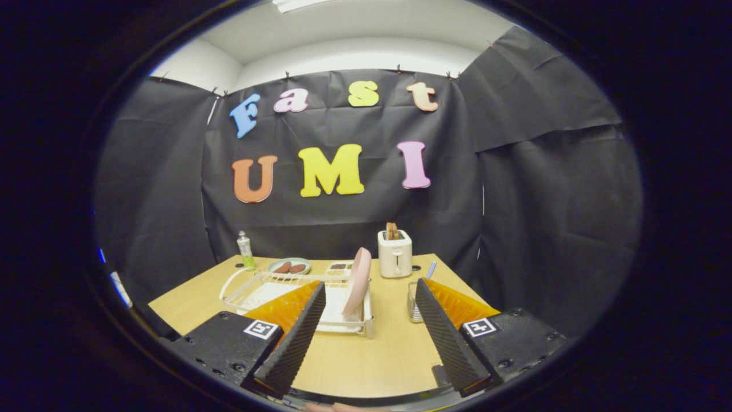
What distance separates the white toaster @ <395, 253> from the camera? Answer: That's 65.3 centimetres.
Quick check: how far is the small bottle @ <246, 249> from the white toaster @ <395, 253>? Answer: Around 64.0 centimetres, point to point.
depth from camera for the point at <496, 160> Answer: The camera is 82.6 centimetres from the point at <496, 160>.
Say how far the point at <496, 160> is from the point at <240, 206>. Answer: Roughly 151.8 centimetres in a straight line.
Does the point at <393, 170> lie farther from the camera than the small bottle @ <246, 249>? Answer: Yes
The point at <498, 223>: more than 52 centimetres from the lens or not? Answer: Yes
